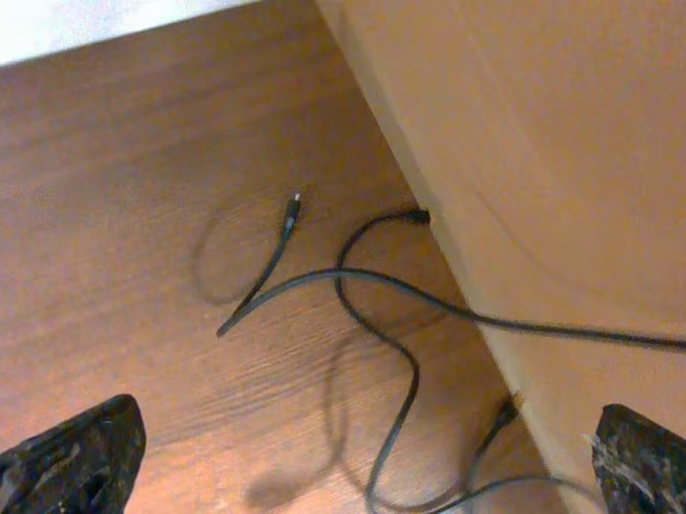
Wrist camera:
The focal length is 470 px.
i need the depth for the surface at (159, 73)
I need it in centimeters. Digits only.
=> 51
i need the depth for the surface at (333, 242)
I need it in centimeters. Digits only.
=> 46
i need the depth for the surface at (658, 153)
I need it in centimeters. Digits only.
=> 20
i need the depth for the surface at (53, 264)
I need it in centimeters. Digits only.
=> 44
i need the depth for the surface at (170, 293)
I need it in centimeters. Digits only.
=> 44
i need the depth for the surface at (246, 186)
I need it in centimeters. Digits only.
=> 47
